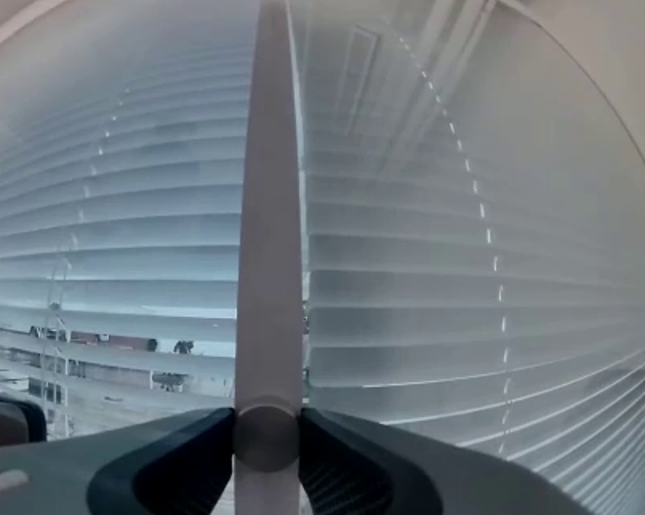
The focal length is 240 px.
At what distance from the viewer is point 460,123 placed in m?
0.252

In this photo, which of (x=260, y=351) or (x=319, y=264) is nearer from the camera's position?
(x=260, y=351)

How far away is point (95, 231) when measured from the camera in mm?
147

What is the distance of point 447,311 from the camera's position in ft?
0.564

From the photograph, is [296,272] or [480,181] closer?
[296,272]

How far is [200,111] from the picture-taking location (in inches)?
7.97

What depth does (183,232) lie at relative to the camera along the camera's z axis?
0.160 meters

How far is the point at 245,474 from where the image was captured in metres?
0.081

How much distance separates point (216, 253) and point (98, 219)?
116 millimetres

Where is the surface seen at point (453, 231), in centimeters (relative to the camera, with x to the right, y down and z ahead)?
(10.8, -2.3, 19.7)

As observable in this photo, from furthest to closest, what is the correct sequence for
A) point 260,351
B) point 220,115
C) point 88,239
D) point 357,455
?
point 220,115
point 88,239
point 260,351
point 357,455

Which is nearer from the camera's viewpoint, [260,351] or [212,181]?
[260,351]

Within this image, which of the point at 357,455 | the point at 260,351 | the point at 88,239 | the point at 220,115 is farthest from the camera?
the point at 220,115

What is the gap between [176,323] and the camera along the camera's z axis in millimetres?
139

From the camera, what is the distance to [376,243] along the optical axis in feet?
0.580

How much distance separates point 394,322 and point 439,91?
0.282 m

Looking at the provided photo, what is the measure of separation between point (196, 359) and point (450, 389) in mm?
179

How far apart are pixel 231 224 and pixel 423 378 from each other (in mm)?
173

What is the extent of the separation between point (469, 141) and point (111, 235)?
0.353 metres

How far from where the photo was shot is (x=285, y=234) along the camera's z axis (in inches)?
4.69

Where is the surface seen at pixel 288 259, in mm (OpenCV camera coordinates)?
(-16, 1, 115)

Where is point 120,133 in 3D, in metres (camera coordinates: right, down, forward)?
(-0.193, -0.136, 0.182)
